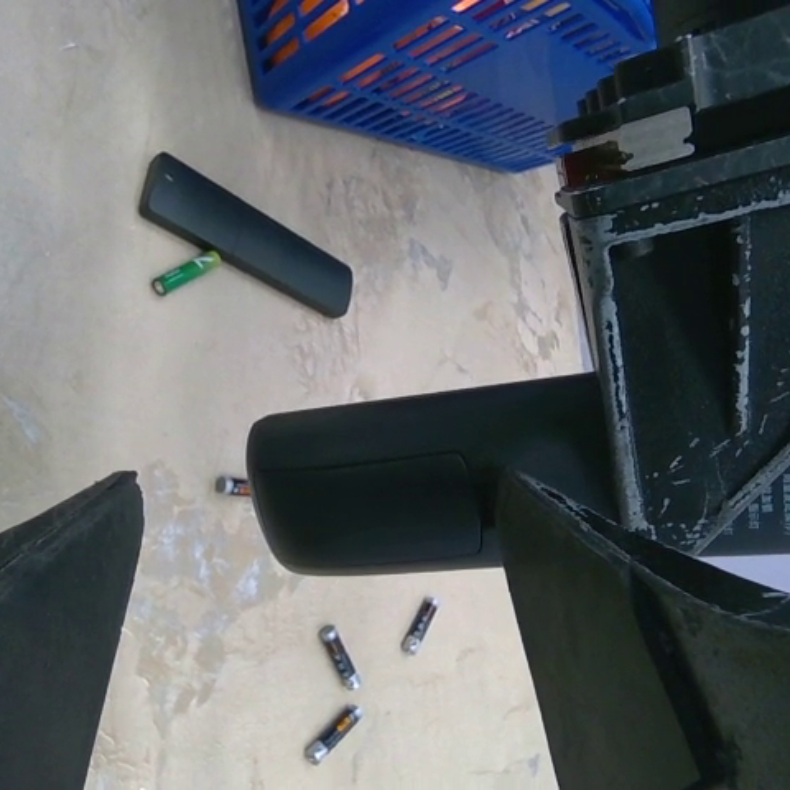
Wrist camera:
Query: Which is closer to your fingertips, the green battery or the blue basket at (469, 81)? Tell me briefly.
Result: The closer one is the green battery.
